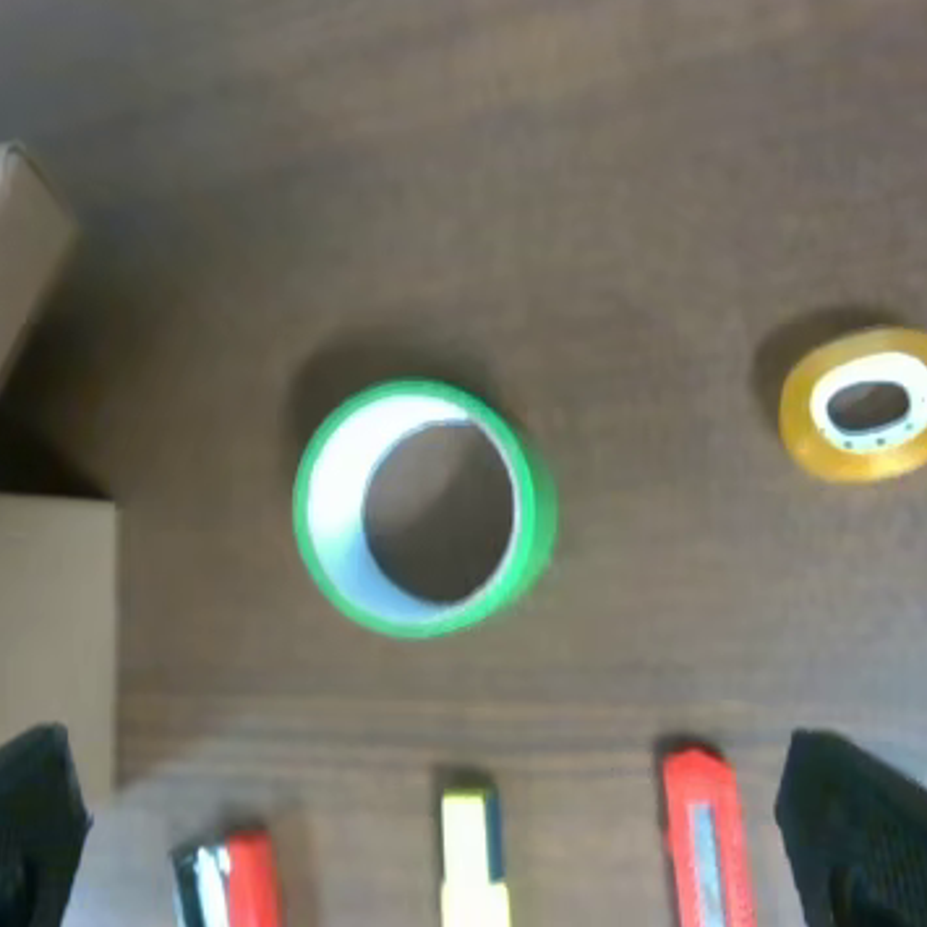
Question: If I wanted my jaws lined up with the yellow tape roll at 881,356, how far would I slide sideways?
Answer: 15.0 cm to the right, more or less.

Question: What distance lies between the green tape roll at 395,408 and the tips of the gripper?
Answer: I estimate 22.7 cm.

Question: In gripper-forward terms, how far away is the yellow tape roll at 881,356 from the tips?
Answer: 20.4 cm along the approach axis.

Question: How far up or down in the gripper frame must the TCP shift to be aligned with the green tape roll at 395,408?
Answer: It's 4.4 cm down.

